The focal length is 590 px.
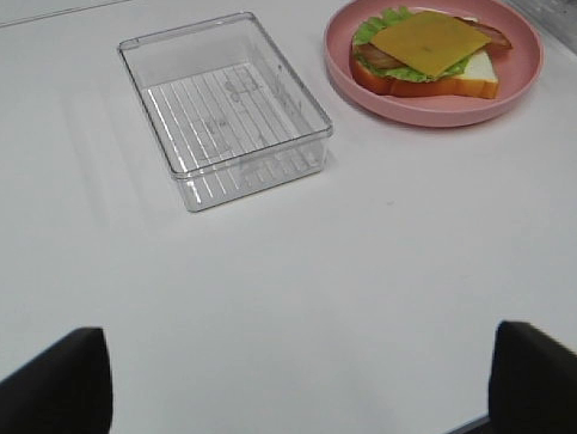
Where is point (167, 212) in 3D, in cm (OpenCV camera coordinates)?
(-9.6, -0.4, 47.3)

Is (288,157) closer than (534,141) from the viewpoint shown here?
Yes

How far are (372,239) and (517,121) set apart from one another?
200mm

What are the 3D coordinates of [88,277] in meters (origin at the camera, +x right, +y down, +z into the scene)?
(-0.145, 0.044, 0.434)

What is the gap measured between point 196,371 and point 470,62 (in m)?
0.378

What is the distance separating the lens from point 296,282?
428mm

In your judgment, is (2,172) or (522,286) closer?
(522,286)

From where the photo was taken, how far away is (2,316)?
16.30 inches

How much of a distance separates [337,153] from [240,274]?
0.149 metres

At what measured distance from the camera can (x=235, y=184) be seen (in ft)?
1.548

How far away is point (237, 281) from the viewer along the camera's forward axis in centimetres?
42.9

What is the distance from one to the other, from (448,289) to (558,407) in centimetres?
33.6

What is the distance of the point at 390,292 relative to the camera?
16.57 inches

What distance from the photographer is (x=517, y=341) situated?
10.7 centimetres

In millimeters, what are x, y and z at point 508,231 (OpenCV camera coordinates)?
(170, 11, 455)

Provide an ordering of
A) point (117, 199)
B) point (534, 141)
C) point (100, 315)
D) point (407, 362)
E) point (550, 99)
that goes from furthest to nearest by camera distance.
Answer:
1. point (550, 99)
2. point (534, 141)
3. point (117, 199)
4. point (100, 315)
5. point (407, 362)

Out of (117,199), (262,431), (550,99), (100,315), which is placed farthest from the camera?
(550,99)

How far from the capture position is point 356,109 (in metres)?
0.553

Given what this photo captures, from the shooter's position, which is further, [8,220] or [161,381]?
[8,220]

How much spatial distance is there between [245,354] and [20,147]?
28.9 centimetres

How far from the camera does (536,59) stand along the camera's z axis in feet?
1.804

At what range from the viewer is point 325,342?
15.59 inches
